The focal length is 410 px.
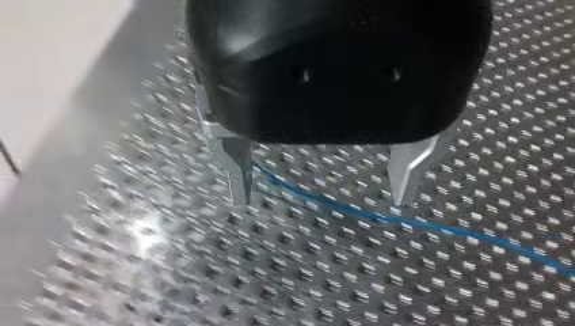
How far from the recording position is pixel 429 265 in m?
0.30

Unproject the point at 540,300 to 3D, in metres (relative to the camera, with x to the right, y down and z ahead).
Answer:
(0.180, 0.090, 0.299)

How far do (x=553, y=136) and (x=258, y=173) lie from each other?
0.840 feet

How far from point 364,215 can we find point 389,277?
0.159ft

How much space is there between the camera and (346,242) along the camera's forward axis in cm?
30.2

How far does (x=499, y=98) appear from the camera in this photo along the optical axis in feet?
1.20

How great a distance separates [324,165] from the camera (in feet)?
1.06

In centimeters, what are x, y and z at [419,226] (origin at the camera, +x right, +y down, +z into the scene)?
(9.6, 3.8, 31.2)

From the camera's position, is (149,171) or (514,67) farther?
(514,67)

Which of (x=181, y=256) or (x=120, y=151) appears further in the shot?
(x=120, y=151)

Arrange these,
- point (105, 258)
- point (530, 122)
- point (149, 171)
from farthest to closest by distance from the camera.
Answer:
point (530, 122)
point (149, 171)
point (105, 258)

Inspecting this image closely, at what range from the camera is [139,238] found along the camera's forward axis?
0.950 feet

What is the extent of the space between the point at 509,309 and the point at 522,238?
0.06 metres

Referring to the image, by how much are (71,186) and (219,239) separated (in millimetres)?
114

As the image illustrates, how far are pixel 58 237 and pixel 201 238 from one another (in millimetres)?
96

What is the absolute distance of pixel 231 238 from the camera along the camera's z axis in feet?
0.97

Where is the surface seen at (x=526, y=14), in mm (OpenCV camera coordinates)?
(232, -160, 408)

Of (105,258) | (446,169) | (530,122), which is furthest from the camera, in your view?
(530,122)

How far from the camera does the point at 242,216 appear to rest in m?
0.30

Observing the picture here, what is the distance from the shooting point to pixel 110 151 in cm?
31.2

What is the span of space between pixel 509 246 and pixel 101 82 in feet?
1.12

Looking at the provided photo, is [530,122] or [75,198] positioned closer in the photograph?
[75,198]

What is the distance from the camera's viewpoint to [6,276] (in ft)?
0.89
